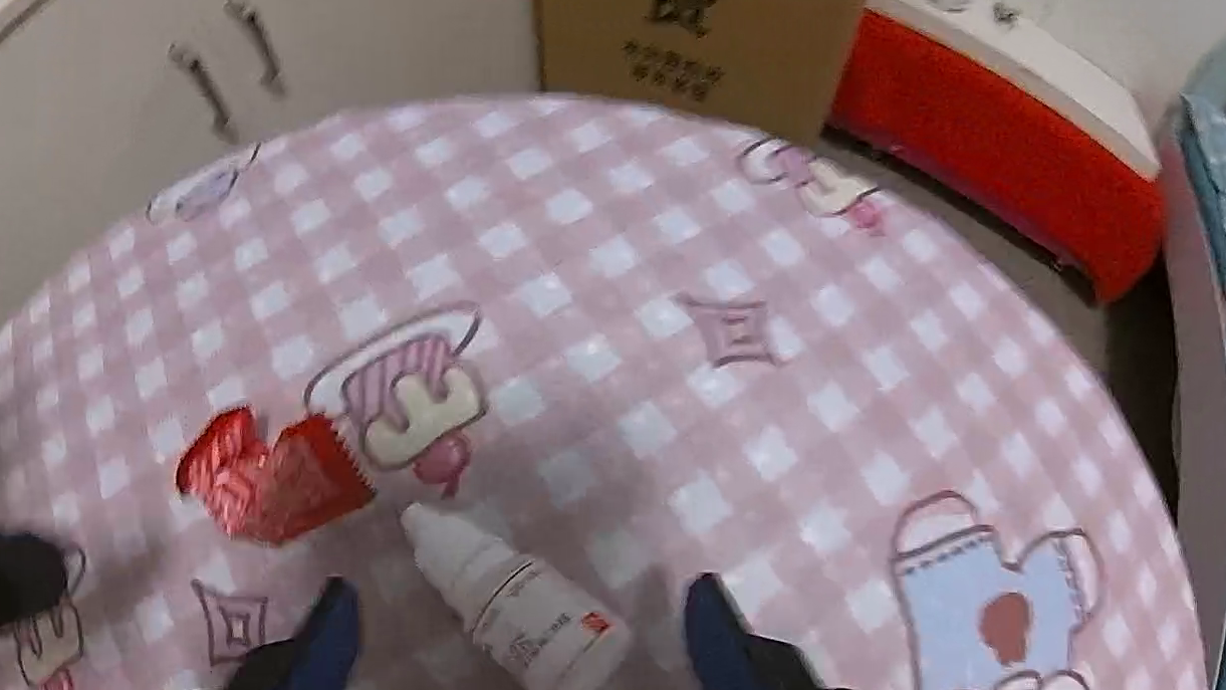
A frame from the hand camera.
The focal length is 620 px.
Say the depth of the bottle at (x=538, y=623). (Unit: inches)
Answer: It's 5.0 inches away.
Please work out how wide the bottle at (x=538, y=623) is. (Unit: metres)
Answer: Probably around 0.023 metres.
